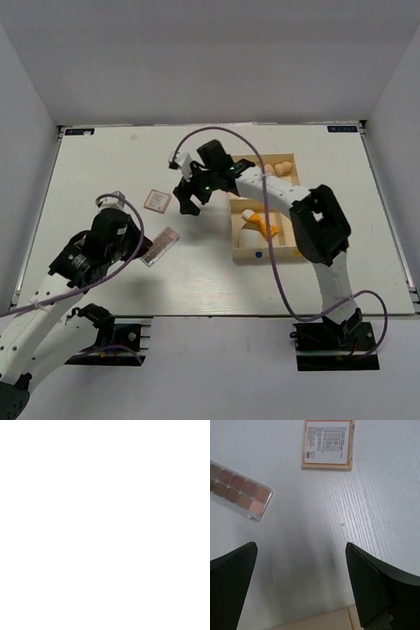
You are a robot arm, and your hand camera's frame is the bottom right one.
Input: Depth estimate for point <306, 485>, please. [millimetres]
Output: 246 mm.
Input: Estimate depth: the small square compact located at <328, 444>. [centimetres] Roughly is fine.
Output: 23 cm.
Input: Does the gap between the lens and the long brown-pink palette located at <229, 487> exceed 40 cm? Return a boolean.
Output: False
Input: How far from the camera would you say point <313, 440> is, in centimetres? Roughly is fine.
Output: 24 cm.
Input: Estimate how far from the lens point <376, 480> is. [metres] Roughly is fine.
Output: 0.24 m.
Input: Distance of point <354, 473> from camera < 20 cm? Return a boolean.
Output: False
